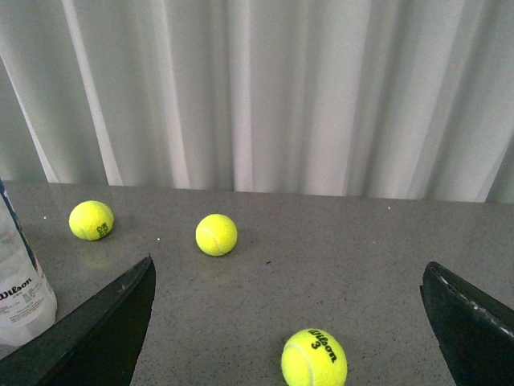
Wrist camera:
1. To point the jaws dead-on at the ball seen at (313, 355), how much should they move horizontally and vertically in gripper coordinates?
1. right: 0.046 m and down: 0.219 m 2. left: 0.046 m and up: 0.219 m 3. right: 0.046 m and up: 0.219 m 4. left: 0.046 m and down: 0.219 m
1
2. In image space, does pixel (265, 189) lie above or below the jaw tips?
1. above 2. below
1
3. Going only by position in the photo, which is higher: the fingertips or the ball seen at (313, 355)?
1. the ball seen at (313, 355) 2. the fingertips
2
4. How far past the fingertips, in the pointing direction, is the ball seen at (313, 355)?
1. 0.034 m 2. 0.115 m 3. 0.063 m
2
